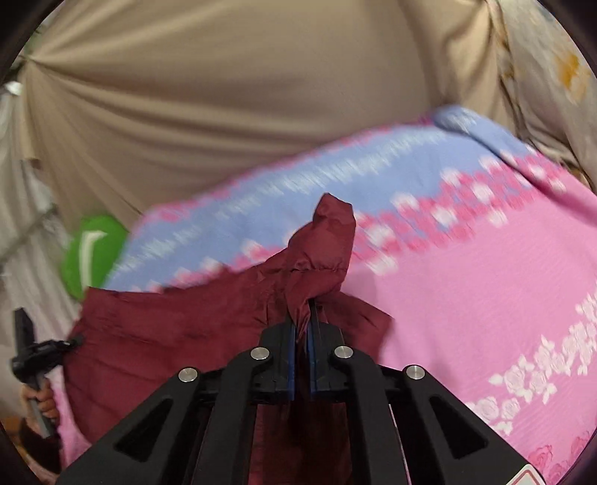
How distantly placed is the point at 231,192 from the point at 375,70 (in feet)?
1.642

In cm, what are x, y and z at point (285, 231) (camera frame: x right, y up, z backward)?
(-2.7, 3.7, -44.1)

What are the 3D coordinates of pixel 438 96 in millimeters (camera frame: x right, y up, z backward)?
(341, 379, -397)

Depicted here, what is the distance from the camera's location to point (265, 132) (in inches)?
20.94

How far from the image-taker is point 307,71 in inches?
16.22

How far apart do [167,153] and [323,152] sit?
1.440 feet

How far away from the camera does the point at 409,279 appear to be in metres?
0.257

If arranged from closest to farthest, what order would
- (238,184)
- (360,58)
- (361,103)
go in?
1. (360,58)
2. (361,103)
3. (238,184)

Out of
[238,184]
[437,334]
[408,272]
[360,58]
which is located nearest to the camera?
[437,334]

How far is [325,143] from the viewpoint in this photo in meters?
0.569

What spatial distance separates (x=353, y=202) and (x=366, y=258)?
144 millimetres

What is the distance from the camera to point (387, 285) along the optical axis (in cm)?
26.5

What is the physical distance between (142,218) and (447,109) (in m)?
0.968

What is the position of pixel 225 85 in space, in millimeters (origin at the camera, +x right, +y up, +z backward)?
(-171, 384, -418)

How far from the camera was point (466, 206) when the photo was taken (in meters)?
0.292

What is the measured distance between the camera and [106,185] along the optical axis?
585 millimetres

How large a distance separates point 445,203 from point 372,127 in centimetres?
33.4

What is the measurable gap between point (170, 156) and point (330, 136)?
17.77 inches

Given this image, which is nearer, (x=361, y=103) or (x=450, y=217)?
(x=450, y=217)

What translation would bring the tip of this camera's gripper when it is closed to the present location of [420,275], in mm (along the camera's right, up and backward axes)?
(146, 7, -125)

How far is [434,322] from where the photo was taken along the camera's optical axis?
0.668 feet

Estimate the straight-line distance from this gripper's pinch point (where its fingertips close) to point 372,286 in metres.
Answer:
0.168

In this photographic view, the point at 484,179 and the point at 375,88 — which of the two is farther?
the point at 375,88

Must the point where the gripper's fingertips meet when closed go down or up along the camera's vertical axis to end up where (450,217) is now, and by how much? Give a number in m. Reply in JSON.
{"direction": "up", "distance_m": 0.087}

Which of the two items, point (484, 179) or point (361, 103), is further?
point (361, 103)

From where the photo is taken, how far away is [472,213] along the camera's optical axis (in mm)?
280

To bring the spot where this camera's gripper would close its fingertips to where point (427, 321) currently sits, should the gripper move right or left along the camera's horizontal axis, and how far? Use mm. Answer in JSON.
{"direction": "right", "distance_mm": 132}
